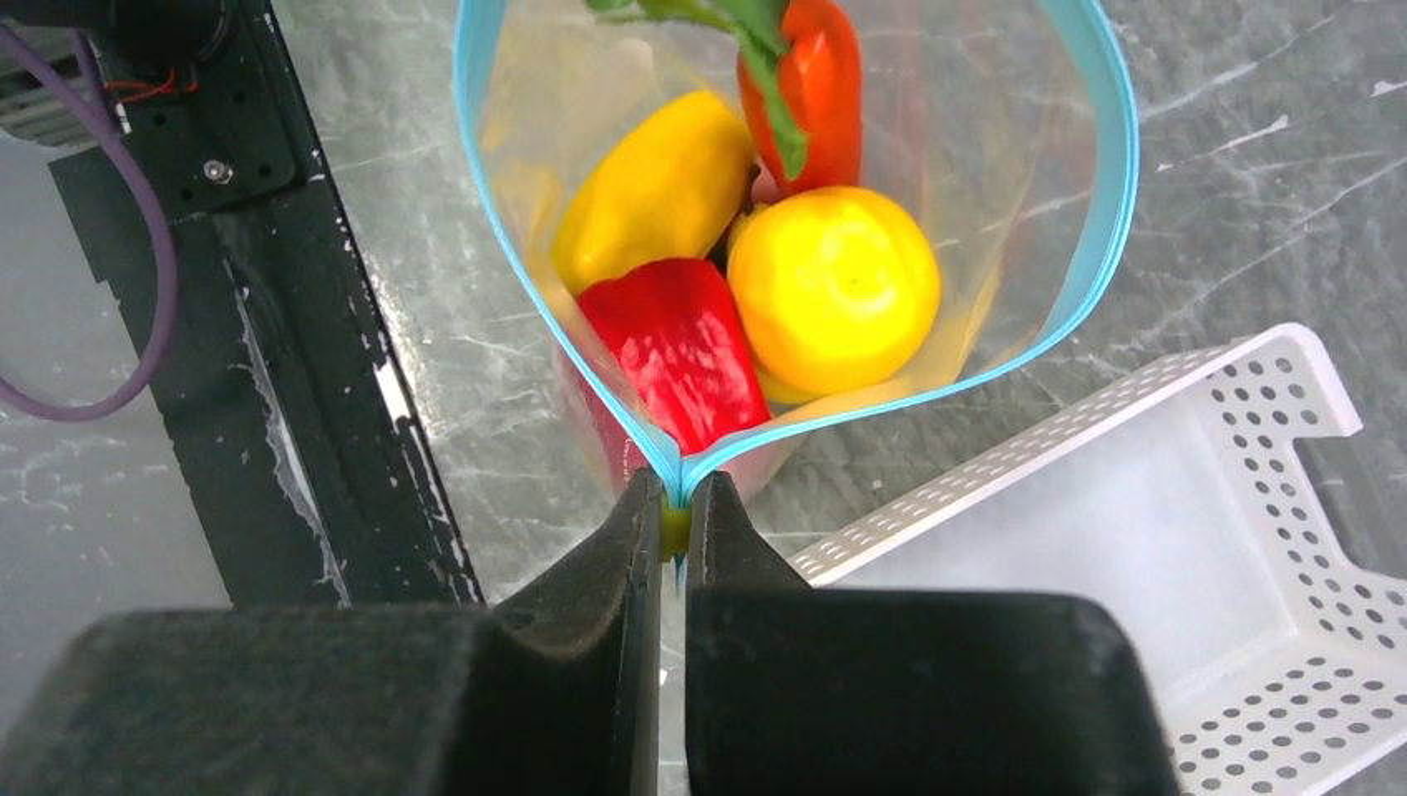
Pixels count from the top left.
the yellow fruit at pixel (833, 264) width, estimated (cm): 7
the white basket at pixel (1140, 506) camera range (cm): 42
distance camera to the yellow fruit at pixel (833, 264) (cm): 24
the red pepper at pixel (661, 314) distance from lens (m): 0.25
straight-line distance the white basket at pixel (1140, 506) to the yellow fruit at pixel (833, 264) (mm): 298
